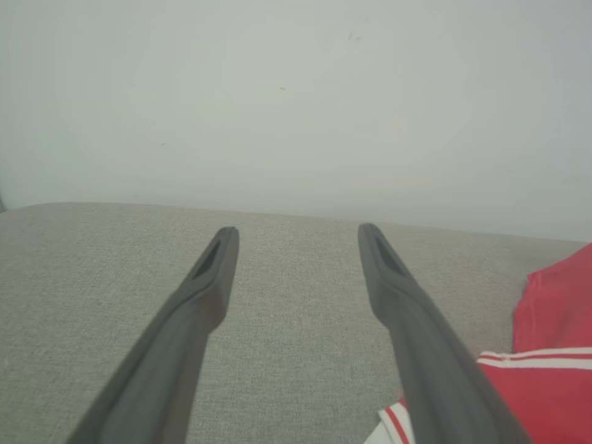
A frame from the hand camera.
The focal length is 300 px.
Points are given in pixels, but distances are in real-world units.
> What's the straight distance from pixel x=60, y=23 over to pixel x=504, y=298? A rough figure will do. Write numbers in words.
seven hundred twenty-three millimetres
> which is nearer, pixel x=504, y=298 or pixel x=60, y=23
pixel x=504, y=298
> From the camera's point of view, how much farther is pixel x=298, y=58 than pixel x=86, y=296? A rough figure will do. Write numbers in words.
two hundred eighteen millimetres
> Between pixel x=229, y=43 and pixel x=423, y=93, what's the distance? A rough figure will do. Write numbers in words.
three hundred thirty-eight millimetres
